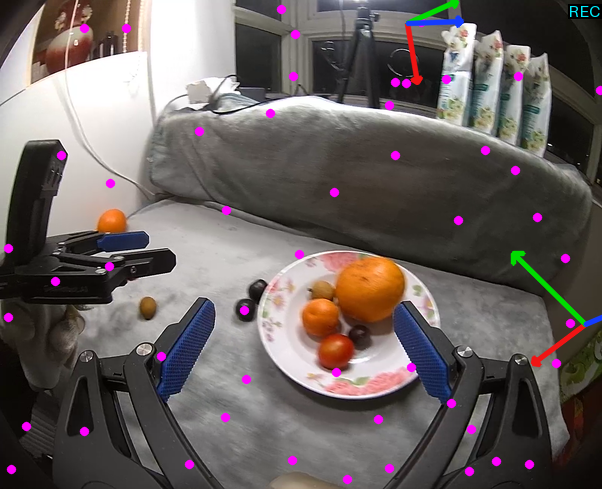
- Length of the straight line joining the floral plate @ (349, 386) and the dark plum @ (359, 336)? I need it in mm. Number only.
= 53
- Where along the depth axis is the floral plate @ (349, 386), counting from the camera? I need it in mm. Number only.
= 153
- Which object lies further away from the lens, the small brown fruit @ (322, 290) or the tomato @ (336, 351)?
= small brown fruit
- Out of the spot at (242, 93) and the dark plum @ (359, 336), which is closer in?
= dark plum @ (359, 336)
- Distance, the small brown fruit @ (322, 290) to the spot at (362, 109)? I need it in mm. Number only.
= 224
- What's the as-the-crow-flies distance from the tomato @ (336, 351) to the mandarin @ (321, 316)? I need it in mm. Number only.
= 36
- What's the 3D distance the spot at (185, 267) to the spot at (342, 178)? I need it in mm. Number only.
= 253
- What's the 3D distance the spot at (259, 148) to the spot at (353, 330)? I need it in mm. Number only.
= 273
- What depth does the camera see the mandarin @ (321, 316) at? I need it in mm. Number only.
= 203
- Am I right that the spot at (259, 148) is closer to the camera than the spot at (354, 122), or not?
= No
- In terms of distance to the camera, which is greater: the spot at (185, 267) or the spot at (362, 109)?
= spot at (185, 267)
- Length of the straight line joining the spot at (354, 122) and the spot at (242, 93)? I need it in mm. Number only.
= 262
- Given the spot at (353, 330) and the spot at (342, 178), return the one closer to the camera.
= spot at (353, 330)
